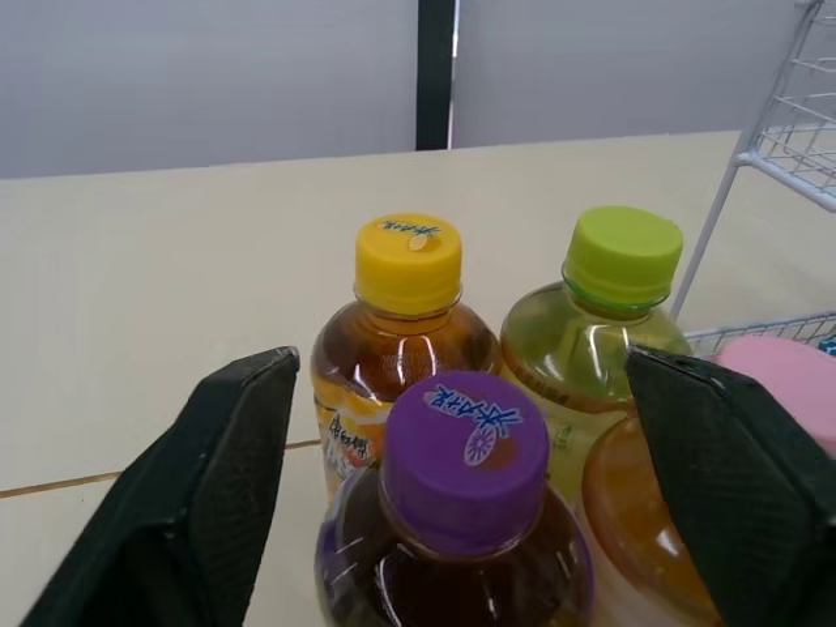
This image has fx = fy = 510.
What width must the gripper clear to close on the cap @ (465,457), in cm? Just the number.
2.6

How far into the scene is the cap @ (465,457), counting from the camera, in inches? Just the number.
3.1

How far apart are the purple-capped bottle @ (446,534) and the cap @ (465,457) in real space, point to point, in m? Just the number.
0.012

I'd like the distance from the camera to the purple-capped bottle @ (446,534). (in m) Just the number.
0.079

